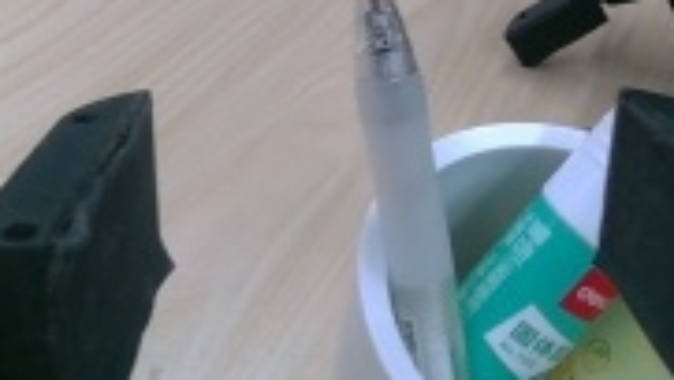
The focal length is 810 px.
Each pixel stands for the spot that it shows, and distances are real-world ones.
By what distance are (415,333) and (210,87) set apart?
0.18 m

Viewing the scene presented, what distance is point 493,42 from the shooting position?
13.87 inches

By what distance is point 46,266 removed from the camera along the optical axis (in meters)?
0.07

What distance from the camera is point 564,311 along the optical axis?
0.534ft

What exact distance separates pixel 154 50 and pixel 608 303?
208 millimetres

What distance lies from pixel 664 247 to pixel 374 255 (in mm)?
65

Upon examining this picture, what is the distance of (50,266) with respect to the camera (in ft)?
0.22

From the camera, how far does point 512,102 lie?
12.92 inches

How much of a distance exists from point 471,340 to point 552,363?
0.02 meters

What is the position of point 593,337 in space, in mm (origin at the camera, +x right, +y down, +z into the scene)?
(51, 29, 169)

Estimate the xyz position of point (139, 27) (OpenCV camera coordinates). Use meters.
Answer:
(-0.080, -0.066, 0.319)

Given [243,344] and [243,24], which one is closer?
[243,344]

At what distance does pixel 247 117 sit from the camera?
0.30m

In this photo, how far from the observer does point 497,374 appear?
17.3 centimetres

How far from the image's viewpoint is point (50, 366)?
0.07 meters

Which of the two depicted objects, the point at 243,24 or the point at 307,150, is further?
the point at 243,24

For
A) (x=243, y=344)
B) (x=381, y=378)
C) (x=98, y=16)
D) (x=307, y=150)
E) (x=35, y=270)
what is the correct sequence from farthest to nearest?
(x=98, y=16), (x=307, y=150), (x=243, y=344), (x=381, y=378), (x=35, y=270)

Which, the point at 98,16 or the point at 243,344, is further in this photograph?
the point at 98,16

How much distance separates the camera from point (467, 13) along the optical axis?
0.36 metres

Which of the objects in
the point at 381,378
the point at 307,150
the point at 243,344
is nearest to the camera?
the point at 381,378

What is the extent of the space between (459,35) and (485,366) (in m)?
0.21

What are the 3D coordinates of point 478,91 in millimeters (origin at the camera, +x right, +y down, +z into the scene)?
(57, -41, 329)
